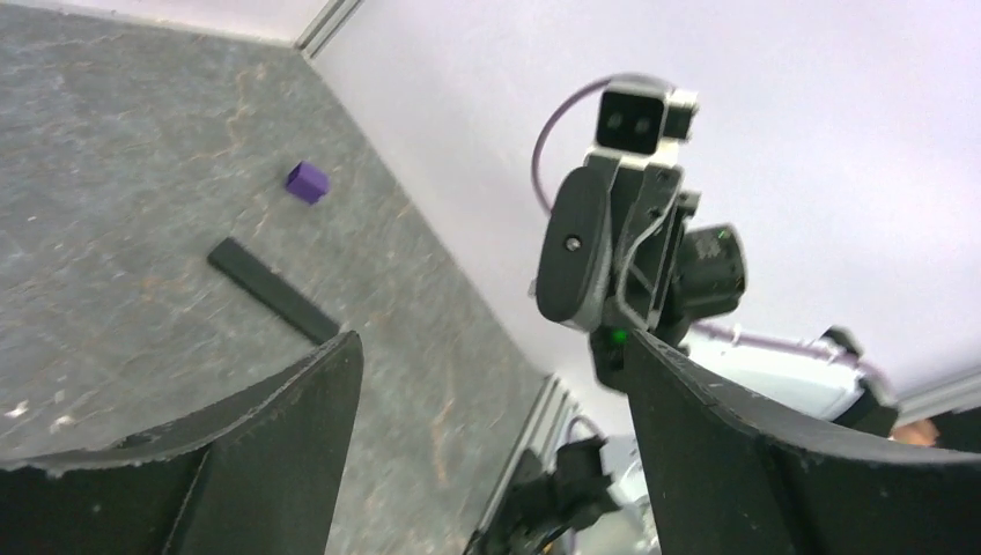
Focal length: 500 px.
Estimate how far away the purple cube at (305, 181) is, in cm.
57.7
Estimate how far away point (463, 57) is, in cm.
79.7
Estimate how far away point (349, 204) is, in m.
0.714
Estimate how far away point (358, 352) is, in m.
0.141
